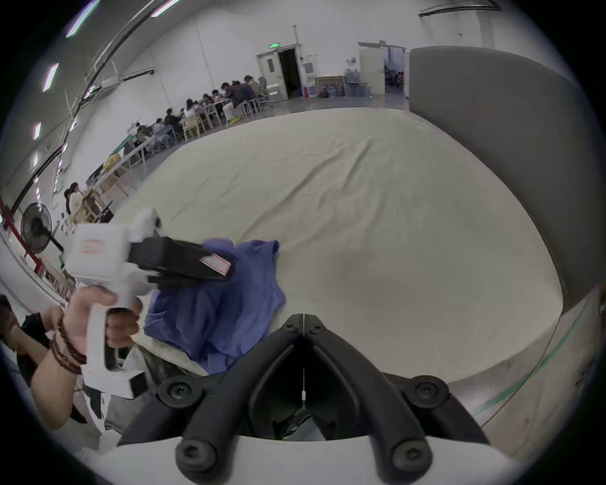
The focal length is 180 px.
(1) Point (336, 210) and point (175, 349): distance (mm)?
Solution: 423
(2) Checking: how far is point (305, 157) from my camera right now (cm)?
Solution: 54.2
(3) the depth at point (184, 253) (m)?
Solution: 0.192
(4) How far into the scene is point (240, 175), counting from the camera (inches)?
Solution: 21.6
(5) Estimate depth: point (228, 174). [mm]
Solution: 571
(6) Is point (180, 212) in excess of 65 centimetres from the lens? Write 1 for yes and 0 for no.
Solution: 0
